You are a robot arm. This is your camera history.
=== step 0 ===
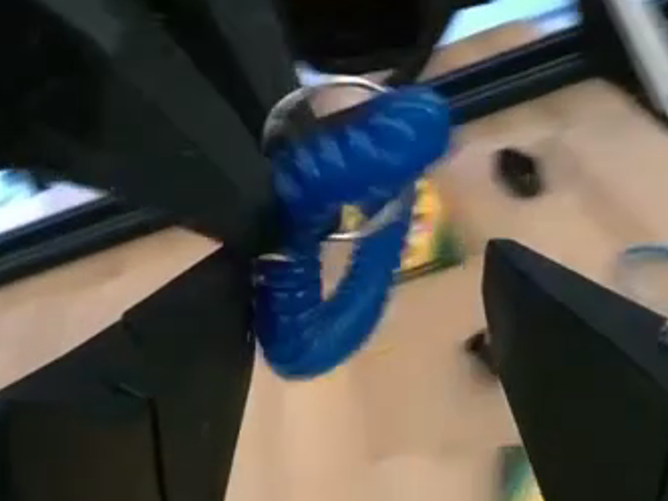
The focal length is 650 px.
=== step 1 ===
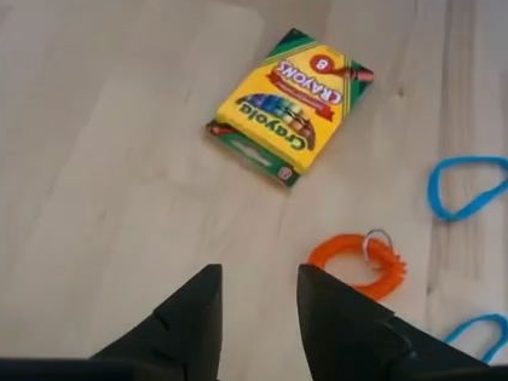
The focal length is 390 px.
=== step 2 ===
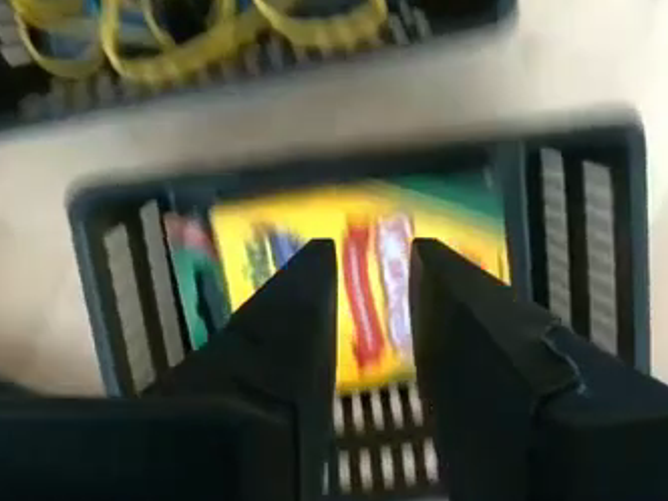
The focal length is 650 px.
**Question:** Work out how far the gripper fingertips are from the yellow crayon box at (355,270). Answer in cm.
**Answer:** 11.6 cm

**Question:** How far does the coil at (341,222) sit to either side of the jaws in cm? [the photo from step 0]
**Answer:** Left: 0.6 cm

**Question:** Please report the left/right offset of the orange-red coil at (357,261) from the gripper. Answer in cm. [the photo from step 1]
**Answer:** Right: 7.1 cm

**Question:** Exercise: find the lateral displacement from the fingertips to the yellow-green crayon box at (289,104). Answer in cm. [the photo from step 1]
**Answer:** Right: 3.5 cm

